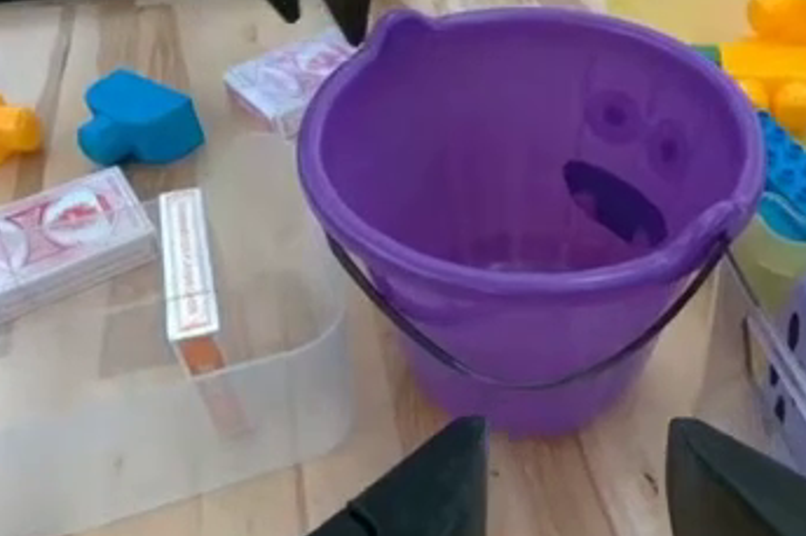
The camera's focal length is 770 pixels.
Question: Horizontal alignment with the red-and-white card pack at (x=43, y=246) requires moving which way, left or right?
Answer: Left.

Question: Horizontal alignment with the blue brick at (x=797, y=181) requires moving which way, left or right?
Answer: Right.

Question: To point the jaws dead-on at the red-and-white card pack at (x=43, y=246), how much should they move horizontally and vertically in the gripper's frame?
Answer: Left: 253 mm; down: 48 mm.

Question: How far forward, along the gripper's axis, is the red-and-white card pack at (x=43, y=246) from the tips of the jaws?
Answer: 285 mm.

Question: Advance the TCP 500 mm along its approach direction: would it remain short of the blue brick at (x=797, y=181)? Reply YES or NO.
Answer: NO.

